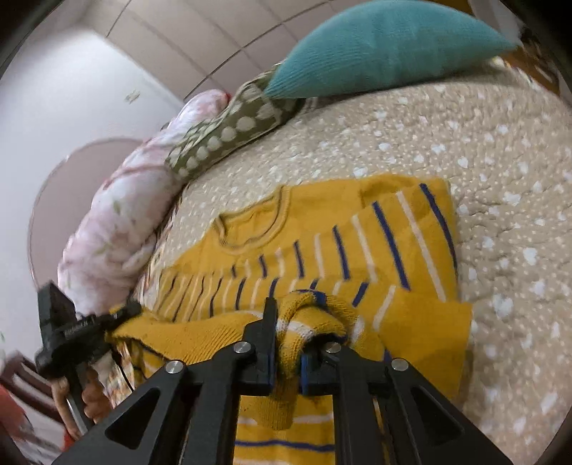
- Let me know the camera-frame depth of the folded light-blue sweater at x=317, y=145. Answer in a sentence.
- I can't find the folded light-blue sweater in this picture.
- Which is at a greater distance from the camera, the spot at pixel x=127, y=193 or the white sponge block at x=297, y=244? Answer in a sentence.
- There isn't a white sponge block in this view.
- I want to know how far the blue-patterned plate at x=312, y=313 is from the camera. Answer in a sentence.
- I can't see the blue-patterned plate here.
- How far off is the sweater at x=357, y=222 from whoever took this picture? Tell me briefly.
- Approximately 17.3 centimeters.
